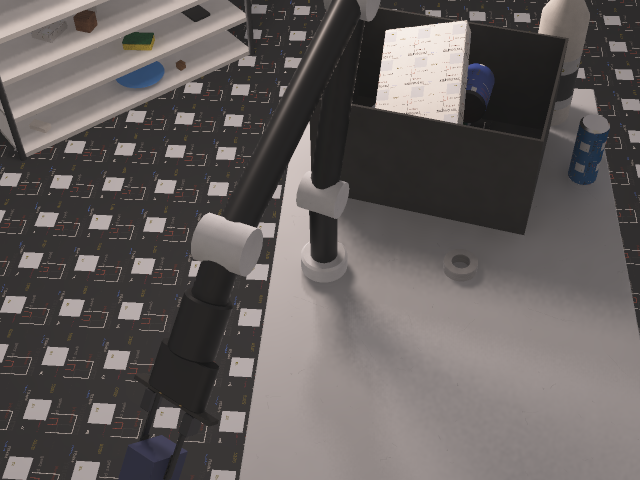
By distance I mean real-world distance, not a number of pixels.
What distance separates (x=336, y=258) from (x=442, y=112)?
1.024 feet

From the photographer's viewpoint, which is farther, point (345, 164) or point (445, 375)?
point (345, 164)

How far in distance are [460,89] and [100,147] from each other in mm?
1687

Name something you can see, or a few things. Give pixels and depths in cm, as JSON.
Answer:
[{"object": "book", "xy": [426, 71], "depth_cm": 168.4}]

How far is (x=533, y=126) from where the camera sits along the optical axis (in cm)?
188.2

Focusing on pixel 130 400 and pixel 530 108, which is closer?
pixel 530 108

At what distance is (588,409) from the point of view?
1.44m

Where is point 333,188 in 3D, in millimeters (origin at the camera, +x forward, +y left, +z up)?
(1486, -21, 81)

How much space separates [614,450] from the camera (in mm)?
1389

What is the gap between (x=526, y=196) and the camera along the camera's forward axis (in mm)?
1622

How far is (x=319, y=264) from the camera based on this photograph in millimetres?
1602

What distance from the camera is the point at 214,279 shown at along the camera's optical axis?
1.13m

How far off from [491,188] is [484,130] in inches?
4.98

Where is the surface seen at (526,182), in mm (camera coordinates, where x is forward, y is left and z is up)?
(1600, -350, 97)

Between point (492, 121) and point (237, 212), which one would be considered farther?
point (492, 121)

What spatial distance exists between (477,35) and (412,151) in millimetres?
304

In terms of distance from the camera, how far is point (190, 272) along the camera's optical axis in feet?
8.73

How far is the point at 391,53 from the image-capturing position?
173.2cm
